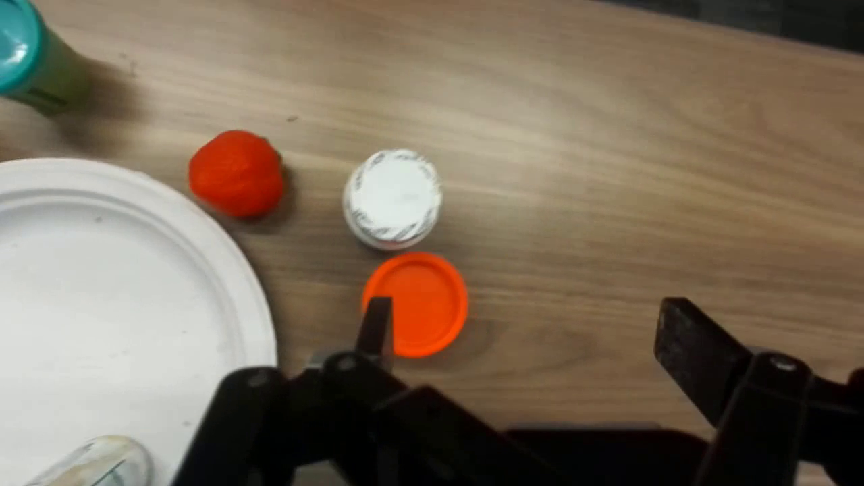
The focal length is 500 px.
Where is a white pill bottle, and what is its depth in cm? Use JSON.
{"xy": [394, 198], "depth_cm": 21.0}
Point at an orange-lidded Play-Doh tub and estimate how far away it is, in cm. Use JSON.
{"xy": [433, 304], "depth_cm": 24.5}
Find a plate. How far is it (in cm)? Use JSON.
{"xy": [250, 310], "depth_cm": 26.3}
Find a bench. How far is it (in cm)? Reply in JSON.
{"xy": [608, 222], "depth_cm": 31.2}
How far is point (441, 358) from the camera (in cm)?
29.6
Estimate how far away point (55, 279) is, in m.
0.268
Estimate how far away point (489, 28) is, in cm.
30.2
